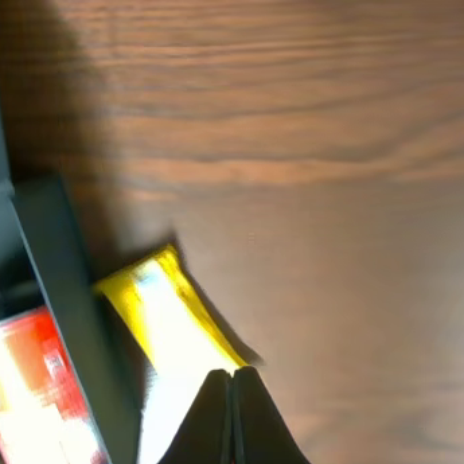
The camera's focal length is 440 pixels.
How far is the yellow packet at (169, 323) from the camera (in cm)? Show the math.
Real size ~ 4.7 cm
Edges: (139, 343), (202, 304)
Size in pixels = sqrt((202 - 139)**2 + (343 - 304)**2) = 74 px
Distance = focal length * real size / size in pixels = 440 * 4.7 / 74 = 27.9 cm
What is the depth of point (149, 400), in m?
0.31
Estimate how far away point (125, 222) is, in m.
0.28
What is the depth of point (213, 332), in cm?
29.3
